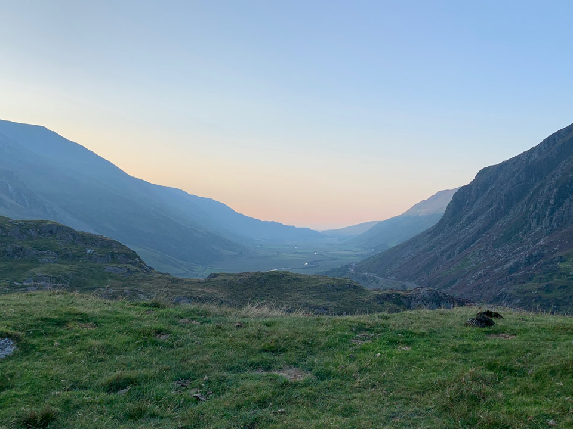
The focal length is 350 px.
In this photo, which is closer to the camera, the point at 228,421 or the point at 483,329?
the point at 228,421

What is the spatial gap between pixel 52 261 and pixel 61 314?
55110 millimetres

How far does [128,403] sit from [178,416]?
67.6 inches

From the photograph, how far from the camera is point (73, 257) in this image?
66245mm

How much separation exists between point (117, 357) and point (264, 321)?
7.56 meters

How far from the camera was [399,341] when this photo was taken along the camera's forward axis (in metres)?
15.5

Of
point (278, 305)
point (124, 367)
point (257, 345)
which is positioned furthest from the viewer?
point (278, 305)

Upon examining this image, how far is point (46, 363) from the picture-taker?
12323 mm

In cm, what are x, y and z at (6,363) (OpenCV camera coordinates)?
(-948, 510, 1223)

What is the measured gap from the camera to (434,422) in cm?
870

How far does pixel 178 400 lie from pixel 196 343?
4363 millimetres

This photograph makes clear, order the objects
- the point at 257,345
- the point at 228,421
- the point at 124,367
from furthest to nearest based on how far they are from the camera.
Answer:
the point at 257,345
the point at 124,367
the point at 228,421

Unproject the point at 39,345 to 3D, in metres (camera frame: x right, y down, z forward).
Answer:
(-9.38, 5.03, 13.69)

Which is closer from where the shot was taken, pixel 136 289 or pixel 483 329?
pixel 483 329

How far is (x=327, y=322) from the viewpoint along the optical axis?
18495 mm

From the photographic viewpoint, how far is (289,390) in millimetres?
10919

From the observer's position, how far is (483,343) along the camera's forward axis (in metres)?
14.0

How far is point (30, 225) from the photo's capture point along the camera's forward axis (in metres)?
71.1

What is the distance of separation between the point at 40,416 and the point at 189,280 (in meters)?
59.0

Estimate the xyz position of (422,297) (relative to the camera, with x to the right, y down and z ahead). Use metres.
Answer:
(22.42, 13.78, 55.75)

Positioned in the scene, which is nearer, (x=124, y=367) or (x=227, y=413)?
(x=227, y=413)

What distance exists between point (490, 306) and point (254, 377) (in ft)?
82.0

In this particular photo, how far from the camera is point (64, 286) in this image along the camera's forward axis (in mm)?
50773
